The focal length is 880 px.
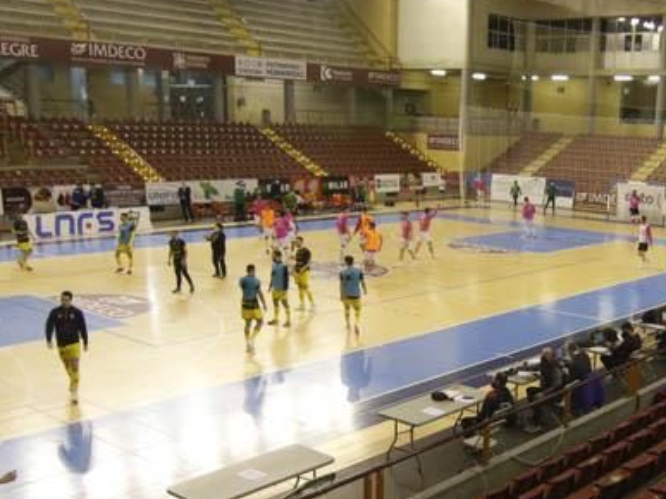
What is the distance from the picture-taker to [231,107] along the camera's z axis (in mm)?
47180

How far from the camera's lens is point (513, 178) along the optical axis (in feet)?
138

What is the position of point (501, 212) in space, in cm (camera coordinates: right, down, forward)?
(779, -169, 3977)

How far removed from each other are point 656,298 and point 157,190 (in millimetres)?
19809

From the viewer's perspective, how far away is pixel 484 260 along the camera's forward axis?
2593cm

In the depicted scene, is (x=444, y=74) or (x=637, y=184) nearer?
(x=637, y=184)

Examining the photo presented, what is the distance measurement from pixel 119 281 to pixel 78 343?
951cm

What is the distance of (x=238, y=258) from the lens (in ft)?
85.8

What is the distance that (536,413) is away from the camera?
35.5ft

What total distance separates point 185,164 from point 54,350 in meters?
21.6

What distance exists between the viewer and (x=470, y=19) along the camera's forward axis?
147 feet

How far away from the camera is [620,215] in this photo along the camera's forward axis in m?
37.5

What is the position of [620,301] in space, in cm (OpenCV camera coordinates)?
(680, 122, 1992)

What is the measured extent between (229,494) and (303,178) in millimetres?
31705

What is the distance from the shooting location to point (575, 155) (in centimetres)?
4429

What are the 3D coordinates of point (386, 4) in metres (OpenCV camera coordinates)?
(3.11, -12.98, 48.42)

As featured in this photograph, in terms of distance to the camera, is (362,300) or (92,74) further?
(92,74)

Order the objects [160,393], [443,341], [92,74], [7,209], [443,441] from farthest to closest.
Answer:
[92,74]
[7,209]
[443,341]
[160,393]
[443,441]

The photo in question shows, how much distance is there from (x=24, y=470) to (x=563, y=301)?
506 inches

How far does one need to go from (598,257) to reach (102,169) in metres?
18.4

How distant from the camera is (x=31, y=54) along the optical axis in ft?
113

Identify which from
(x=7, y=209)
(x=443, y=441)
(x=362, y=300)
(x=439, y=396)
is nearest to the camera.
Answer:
(x=443, y=441)

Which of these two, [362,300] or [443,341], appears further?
[362,300]
